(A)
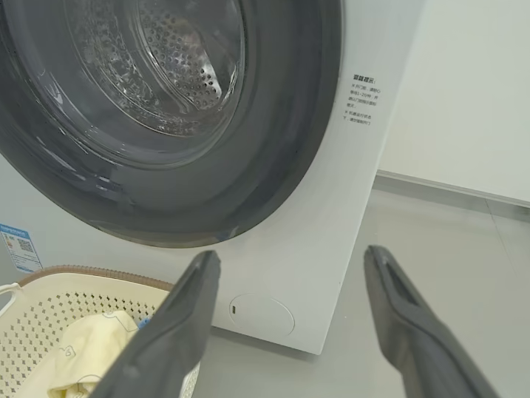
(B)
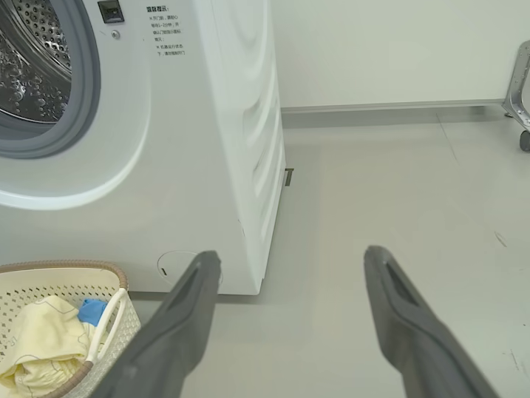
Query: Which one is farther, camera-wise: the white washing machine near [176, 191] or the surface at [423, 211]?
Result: The surface at [423, 211].
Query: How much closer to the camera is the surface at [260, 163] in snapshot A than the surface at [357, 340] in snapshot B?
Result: 7 inches.
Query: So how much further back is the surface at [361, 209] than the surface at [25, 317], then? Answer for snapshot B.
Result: 10 inches.
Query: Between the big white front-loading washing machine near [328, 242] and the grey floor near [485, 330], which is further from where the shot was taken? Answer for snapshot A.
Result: The grey floor.
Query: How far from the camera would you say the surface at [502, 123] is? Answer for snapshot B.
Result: 40 inches.
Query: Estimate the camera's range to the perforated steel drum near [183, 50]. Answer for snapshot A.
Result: 17 inches.
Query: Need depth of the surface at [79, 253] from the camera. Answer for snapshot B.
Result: 24 inches.
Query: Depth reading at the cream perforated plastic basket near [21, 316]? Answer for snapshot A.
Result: 21 inches.
